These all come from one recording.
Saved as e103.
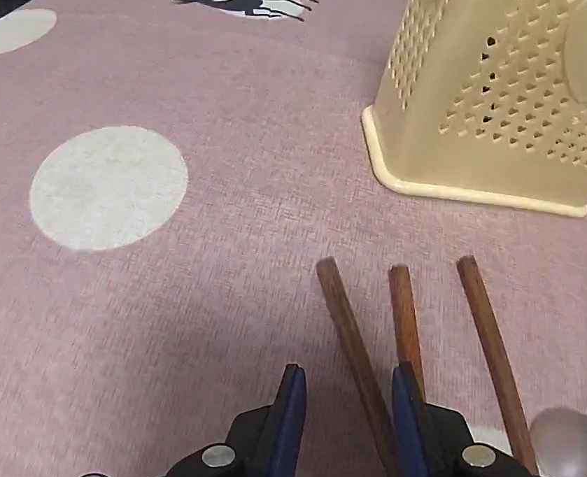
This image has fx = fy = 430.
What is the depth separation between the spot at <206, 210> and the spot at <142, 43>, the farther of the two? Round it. approximately 3 inches
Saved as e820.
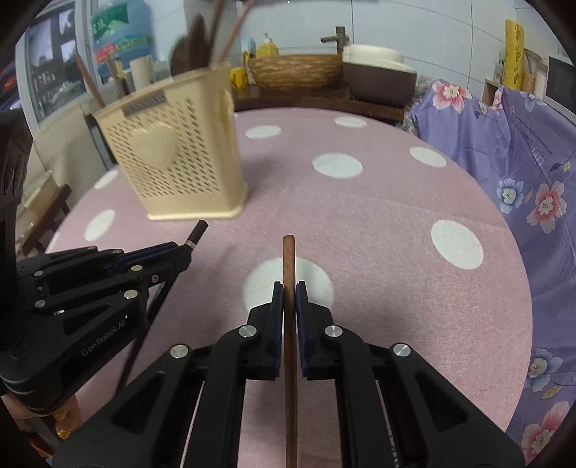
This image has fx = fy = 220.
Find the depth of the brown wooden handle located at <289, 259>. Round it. approximately 6 inches
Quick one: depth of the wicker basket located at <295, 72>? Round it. approximately 23 inches
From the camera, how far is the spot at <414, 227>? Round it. approximately 8 inches
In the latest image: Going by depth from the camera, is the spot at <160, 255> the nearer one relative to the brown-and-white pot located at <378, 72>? yes
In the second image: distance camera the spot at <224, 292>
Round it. approximately 7 inches
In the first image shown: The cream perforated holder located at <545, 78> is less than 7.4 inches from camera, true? yes
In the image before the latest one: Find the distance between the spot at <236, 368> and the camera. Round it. approximately 5 inches
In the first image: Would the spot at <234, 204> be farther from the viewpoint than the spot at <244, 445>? yes
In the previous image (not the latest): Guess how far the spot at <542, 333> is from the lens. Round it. approximately 6 inches
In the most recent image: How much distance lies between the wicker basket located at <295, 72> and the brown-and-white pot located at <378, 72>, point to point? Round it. approximately 11 inches
